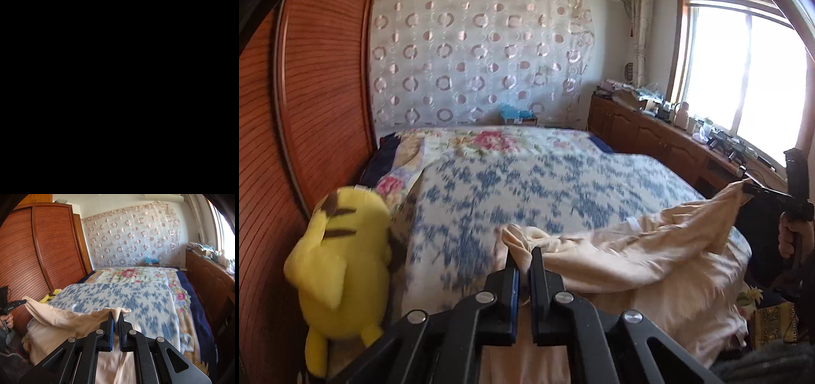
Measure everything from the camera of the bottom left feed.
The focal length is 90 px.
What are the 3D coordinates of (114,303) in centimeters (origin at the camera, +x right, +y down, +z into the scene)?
(-0.3, 5.0, 35.9)

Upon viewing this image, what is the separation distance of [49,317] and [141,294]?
1.118ft

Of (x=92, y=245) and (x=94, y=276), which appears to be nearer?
(x=94, y=276)

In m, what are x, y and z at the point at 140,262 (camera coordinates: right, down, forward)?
(0.592, -0.667, 1.965)

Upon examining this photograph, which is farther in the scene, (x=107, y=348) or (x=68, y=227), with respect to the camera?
(x=68, y=227)

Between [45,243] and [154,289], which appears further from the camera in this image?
[45,243]

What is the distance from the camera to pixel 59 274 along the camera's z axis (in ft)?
3.283

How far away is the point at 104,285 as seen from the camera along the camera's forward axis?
508mm

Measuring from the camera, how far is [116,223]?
5.290ft

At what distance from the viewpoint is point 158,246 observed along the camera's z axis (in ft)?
5.343

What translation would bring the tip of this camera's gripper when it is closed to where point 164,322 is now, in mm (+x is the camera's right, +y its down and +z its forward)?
(145, 58, 98)

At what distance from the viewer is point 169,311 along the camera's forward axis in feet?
0.843

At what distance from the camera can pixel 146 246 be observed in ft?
5.682

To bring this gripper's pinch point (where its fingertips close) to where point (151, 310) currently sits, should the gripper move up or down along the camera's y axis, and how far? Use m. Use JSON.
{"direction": "down", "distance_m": 0.030}

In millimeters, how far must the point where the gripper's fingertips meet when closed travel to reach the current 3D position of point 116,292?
298

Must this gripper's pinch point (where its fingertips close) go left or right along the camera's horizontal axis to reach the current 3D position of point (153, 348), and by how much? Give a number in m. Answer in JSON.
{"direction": "right", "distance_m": 0.032}

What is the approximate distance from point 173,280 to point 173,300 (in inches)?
15.00

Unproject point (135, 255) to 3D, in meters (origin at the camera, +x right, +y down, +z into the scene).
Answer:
(0.476, -0.818, 1.915)

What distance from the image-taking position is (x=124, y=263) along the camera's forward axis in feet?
6.919

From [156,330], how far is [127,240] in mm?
2007

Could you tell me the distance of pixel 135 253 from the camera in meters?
1.900

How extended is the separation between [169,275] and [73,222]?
1.652m

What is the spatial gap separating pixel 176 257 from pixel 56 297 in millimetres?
2179

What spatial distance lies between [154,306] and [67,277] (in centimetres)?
117.9

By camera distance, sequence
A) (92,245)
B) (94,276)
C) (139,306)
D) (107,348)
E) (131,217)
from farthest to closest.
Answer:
(92,245)
(131,217)
(94,276)
(139,306)
(107,348)

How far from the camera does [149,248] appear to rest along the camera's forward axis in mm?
1729

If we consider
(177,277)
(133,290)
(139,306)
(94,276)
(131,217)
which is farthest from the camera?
(131,217)
